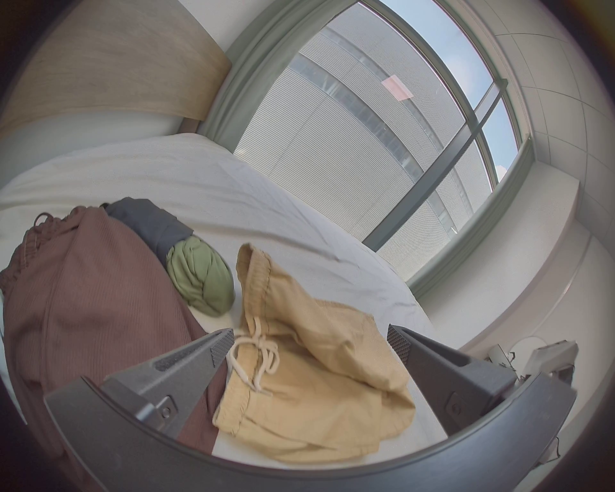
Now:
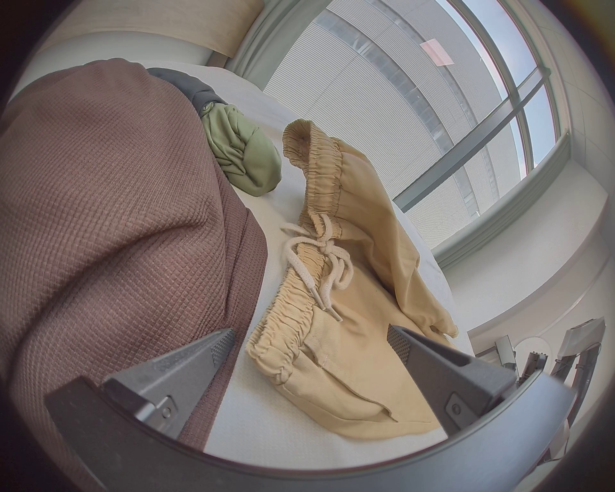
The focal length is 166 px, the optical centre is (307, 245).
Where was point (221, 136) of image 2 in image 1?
[184, 279]
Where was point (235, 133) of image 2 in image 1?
[194, 275]
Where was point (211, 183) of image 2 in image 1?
[185, 341]
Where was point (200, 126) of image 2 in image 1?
[168, 284]
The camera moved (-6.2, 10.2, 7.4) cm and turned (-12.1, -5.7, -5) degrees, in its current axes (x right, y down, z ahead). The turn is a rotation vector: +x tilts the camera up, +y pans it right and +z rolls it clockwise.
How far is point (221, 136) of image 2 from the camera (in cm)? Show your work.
Same point in image 1: (184, 279)
Lens distortion: too large to triangulate
Estimated depth ≈ 14.0 cm
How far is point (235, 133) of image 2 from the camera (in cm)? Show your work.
Same point in image 1: (194, 275)
Lens distortion: too large to triangulate
Estimated depth ≈ 14.7 cm
